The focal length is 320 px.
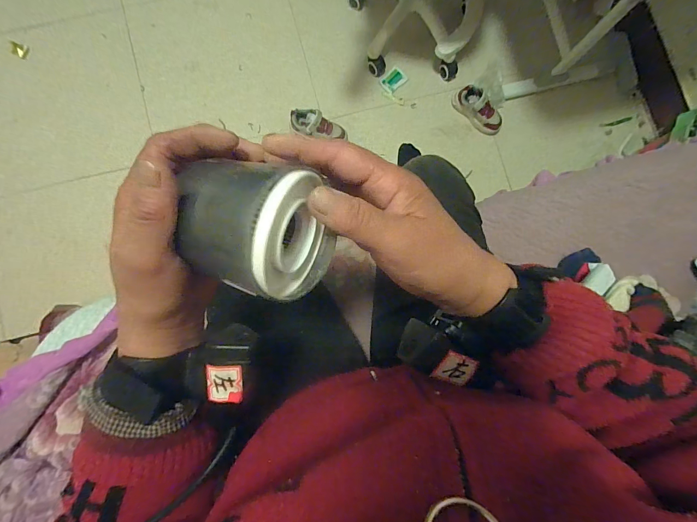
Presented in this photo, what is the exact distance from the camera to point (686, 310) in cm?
49.0

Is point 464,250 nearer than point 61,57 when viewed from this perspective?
Yes

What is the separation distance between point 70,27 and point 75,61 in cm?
11.7

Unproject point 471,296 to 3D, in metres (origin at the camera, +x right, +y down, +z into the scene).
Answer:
(0.071, 0.020, 0.184)

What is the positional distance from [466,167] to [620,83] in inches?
30.58

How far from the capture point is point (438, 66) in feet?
3.918

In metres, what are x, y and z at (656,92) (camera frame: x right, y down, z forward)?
(1.197, -0.655, 1.234)

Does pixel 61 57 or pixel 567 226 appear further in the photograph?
pixel 61 57

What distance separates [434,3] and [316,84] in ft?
1.573

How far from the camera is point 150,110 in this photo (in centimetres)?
112.7

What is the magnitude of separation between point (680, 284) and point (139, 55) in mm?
1623

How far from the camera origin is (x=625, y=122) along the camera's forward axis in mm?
1257

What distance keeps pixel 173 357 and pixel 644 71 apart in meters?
1.828

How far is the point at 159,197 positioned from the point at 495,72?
1410 millimetres

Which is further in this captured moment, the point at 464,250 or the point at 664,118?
the point at 664,118

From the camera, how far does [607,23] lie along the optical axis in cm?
97.1

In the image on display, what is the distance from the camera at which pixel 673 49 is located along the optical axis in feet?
3.812

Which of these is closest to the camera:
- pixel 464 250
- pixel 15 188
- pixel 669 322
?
pixel 464 250

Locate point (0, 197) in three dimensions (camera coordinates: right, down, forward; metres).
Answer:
(-1.176, -0.215, 1.072)

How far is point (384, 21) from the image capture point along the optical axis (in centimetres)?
112.7

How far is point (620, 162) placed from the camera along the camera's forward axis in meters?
0.604

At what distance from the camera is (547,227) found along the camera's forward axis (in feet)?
1.666

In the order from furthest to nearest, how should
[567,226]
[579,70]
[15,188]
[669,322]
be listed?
[579,70] → [15,188] → [567,226] → [669,322]
